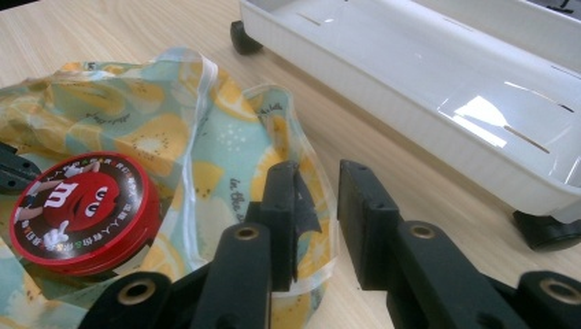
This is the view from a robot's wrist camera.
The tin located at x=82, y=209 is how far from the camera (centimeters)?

About 13 cm

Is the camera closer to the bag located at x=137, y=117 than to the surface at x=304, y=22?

Yep

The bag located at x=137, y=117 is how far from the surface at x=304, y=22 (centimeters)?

About 22 cm

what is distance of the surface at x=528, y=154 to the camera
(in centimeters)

About 23 cm

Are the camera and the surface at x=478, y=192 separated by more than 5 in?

Yep

